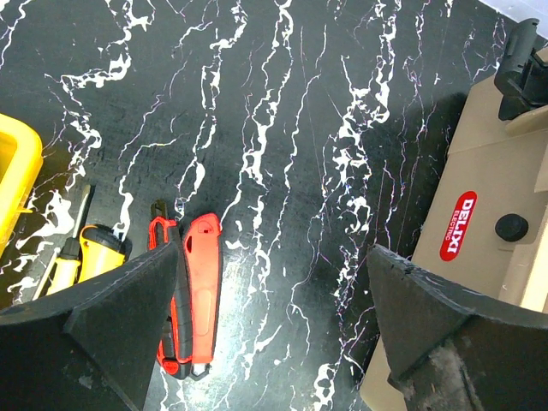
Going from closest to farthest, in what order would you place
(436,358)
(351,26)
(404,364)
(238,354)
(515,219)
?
(436,358)
(404,364)
(515,219)
(238,354)
(351,26)

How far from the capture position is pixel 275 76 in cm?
35.9

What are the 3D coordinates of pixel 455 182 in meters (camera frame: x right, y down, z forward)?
(0.203, -0.029, 0.372)

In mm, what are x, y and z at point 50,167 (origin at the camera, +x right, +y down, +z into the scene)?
(-201, -37, 296)

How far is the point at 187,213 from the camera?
329 mm

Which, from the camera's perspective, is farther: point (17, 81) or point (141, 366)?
point (17, 81)

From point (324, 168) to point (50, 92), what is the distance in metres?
0.27

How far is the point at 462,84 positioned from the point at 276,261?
0.34 metres

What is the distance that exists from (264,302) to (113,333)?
26.7 centimetres

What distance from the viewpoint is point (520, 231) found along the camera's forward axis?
263 mm

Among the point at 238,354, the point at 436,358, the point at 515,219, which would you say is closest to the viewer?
the point at 436,358

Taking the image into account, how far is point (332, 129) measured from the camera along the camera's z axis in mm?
376

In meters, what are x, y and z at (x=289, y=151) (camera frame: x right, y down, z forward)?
(0.016, -0.061, 0.361)

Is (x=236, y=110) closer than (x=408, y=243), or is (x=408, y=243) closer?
(x=236, y=110)

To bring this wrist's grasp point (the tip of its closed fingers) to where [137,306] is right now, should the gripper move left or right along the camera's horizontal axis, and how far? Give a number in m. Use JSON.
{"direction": "left", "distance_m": 0.042}

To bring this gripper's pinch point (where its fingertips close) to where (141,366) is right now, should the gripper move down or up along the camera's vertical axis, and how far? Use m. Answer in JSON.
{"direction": "down", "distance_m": 0.033}

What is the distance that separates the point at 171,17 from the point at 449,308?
1.183ft

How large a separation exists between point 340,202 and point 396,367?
0.27 metres

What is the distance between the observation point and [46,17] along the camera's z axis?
298mm

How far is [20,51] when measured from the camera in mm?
292

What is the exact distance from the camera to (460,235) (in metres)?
0.33

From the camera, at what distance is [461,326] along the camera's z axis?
2.88 inches

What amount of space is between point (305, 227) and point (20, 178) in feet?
0.83

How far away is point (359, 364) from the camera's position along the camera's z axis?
1.238 feet

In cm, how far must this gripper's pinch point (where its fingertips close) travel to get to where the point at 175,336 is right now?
19.0

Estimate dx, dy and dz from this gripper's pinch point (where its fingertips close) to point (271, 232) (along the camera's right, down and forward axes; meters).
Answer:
(-0.002, 0.006, 0.203)

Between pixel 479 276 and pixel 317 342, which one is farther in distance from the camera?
pixel 317 342
